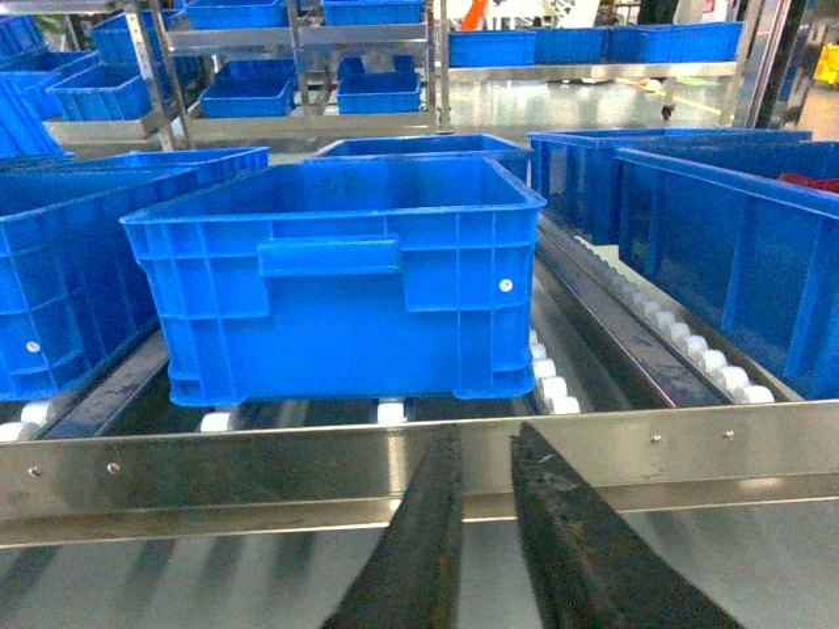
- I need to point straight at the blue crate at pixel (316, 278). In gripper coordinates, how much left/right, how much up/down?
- 9.9 centimeters left / 10.0 centimeters down
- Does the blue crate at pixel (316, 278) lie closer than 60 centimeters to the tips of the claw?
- yep
